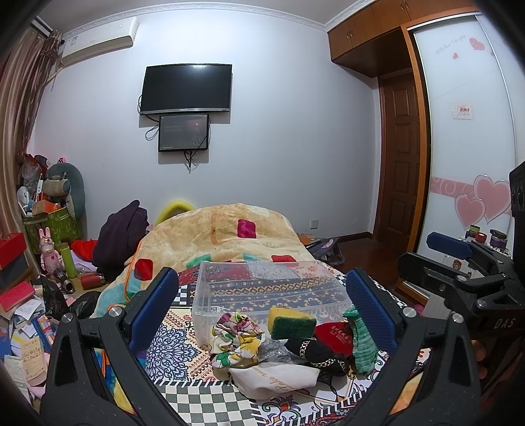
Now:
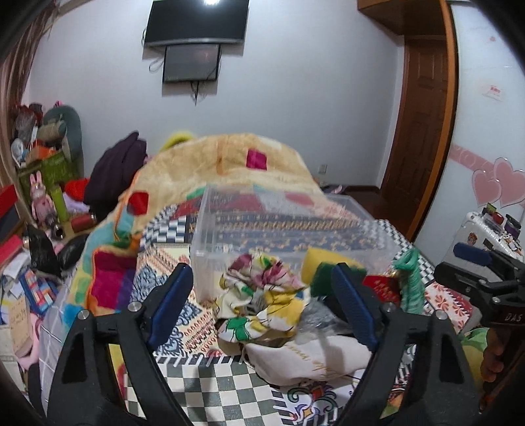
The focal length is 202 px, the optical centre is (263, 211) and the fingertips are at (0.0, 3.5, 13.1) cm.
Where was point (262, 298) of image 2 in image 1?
[237, 340]
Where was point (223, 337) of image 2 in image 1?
[214, 365]
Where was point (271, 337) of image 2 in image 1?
[245, 364]
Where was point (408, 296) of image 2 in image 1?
[357, 335]
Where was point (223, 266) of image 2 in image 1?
[215, 321]
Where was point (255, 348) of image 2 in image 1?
[233, 370]
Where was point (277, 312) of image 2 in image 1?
[245, 347]
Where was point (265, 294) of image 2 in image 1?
[239, 337]
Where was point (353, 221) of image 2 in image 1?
[328, 278]
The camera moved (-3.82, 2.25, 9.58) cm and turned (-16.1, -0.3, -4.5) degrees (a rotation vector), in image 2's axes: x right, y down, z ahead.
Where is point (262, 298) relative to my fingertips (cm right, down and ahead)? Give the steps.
Same point in image 1: (237, 340)
Lens distortion: too large to triangulate
Depth ≈ 14.6 cm
Right of the camera ≈ -0.1 cm
Down from the camera ≈ 6.7 cm
Offset = (right, down, depth) - fingertips = (-0.1, 6.7, 14.6) - (0.0, 3.5, 13.1) = (-0.1, 3.2, 1.5) cm
Between the fingers? no
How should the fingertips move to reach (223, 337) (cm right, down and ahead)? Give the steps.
Same point in image 1: (214, 365)
Lens distortion: too large to triangulate
Depth ≈ 13.7 cm
Right of the camera ≈ -3.1 cm
Down from the camera ≈ 10.1 cm
Offset = (right, down, depth) - fingertips = (-3.1, 10.1, 13.7) - (0.0, 3.5, 13.1) = (-3.1, 6.6, 0.6) cm
Between the fingers? no
